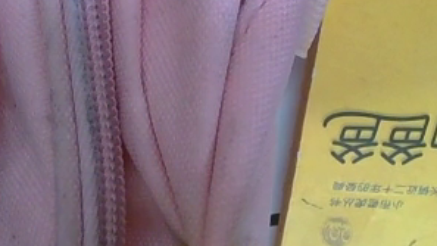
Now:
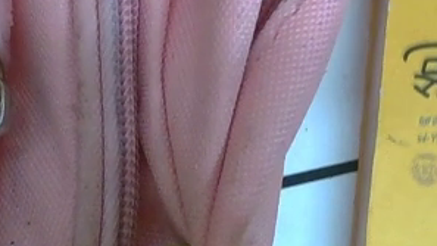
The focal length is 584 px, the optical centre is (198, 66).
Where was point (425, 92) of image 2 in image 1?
[342, 158]
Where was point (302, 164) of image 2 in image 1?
hidden
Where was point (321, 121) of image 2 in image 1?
hidden
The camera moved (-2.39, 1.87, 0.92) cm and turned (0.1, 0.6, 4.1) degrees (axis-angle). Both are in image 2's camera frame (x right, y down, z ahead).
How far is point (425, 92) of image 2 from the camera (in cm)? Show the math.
Match in image 1: (342, 158)
Lens distortion: small
Without the rotation = (342, 158) rotated by (-0.1, -0.6, -4.1) degrees = (342, 149)
Shift in x = 342 - 425 = -83 px
Pixels from centre = 342 - 198 = 144 px
Depth = (focal length * move right - pixels from centre * move ahead) / shift = (584 * (-2.39) - 144 * 0.92) / (-83) = (-1395.76 - 132.48) / (-83) = -1528.24 / (-83) = 18.4 cm
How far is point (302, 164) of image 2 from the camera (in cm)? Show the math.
Match in image 1: hidden, so can't triangulate
Depth ≈ 19.1 cm
